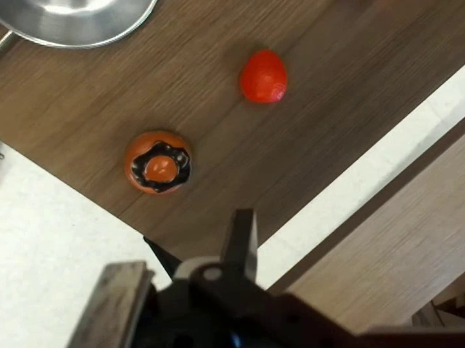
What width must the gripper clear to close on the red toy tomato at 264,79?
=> 4.0 cm
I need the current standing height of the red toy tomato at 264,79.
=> 3.2 cm
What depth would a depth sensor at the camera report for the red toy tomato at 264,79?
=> 41.1 cm
